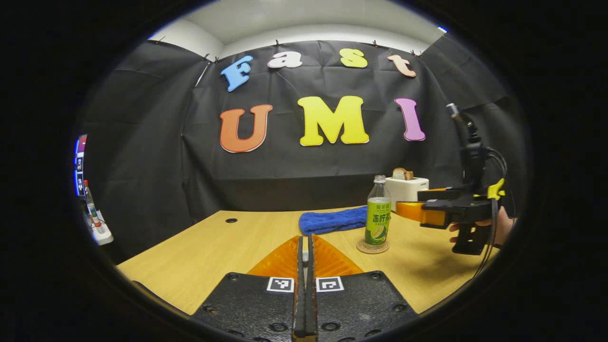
Could you estimate how far the wooden table @ (x=213, y=246) is from the camera (cm)?
Answer: around 32.2 cm
Distance of the coaster @ (x=373, y=246) from the lens (cm)?
Answer: around 29.6 cm
What's the straight distance from the point at (x=304, y=133) over to the coaster @ (x=373, y=246) (cm)?
Answer: around 58.7 cm
